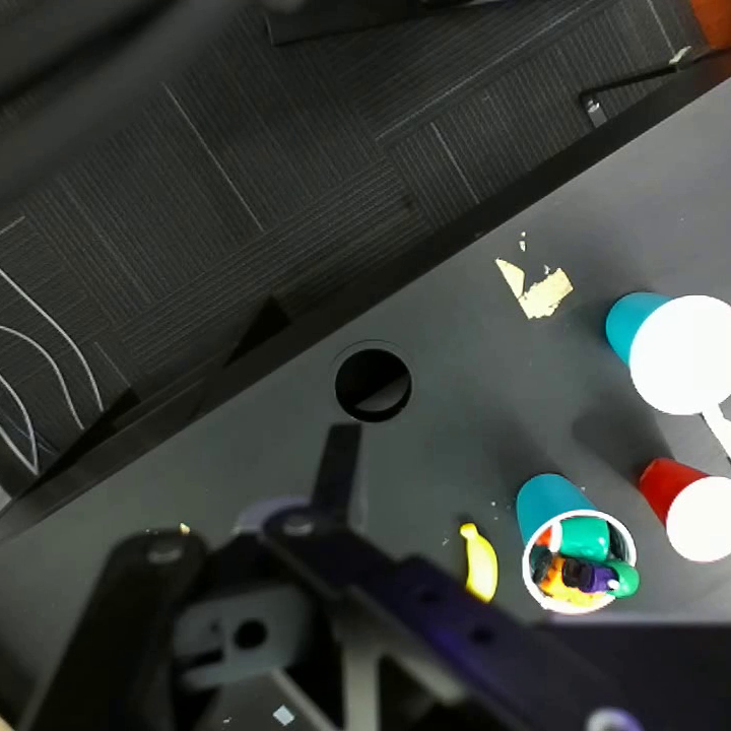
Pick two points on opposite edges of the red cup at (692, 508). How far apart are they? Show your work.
Real size ≈ 7.4 cm
Edge pixels: (678, 552), (705, 473)
Apparent size = sqrt((705 - 678)^2 + (552 - 473)^2) = 83 px
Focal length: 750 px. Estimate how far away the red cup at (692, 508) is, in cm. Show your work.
Depth = focal length * real size / apparent size = 750 * 7.4 / 83 = 66.9 cm
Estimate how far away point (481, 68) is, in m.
1.354
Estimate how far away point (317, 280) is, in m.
1.439
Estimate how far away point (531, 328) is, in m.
0.699
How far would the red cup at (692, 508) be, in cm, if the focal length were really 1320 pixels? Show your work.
Depth = focal length * real size / apparent size = 1320 * 7.4 / 83 = 117.7 cm
